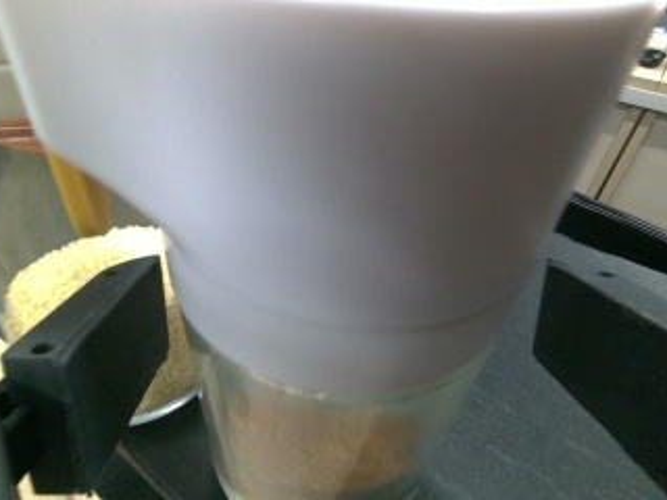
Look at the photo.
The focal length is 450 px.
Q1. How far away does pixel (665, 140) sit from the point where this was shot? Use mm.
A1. about 1342 mm

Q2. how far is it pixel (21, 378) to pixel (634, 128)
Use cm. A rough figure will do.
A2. about 165 cm

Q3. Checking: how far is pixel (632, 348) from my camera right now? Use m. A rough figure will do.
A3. about 0.07 m

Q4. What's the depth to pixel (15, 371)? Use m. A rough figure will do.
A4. about 0.06 m

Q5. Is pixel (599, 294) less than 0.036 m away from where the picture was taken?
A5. no

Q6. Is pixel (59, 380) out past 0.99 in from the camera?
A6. yes

